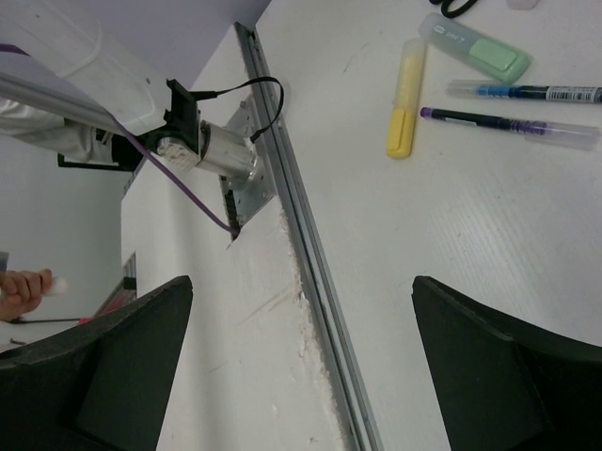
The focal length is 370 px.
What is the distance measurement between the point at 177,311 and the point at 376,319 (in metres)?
0.249

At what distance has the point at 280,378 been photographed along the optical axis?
0.425m

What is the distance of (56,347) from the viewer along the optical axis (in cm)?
7.9

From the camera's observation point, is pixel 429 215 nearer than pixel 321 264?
Yes

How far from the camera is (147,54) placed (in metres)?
0.687

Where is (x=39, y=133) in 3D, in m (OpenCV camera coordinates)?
(-1.117, -0.396, 1.537)

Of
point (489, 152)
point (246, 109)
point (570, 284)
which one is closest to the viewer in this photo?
point (570, 284)

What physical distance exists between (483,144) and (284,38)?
1.252ft

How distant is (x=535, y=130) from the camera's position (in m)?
0.267

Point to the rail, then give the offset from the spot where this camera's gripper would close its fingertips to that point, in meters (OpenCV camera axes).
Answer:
(301, 235), offset (-0.003, -0.015, 0.299)

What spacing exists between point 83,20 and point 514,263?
40.9 cm

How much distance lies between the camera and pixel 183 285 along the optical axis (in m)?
0.141

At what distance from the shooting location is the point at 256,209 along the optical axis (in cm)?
52.2

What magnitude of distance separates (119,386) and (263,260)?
0.398 metres

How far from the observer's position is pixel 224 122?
2.073 feet

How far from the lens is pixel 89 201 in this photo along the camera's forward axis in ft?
8.256

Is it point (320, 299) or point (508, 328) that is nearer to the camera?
point (508, 328)

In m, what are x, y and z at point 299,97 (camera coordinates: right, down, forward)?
(-0.008, -0.178, 0.501)
